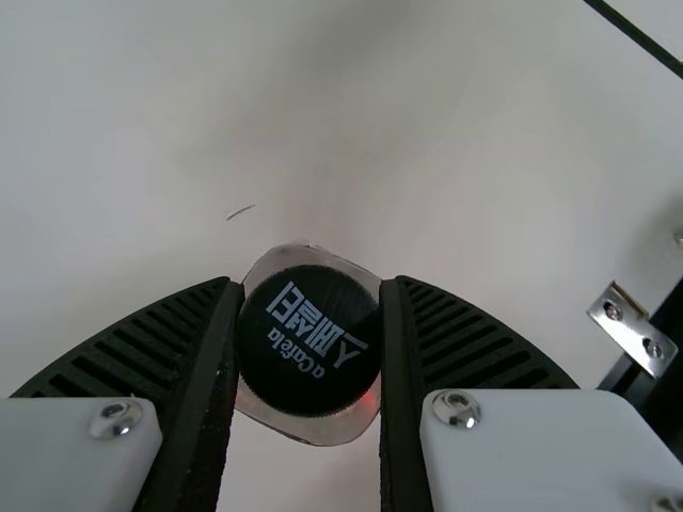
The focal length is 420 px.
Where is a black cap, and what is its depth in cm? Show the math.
Pixel: (310, 346)
Opposite edges: (308, 266), (308, 416)
Span in pixels = 416 - 266 = 150 px
Actual span ≈ 3.9 cm
Distance from the camera = focal length * actual span / span in pixels = 420 * 3.9 / 150 = 10.9 cm
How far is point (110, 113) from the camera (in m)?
0.335
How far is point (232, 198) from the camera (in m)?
0.325
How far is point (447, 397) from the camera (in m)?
0.070
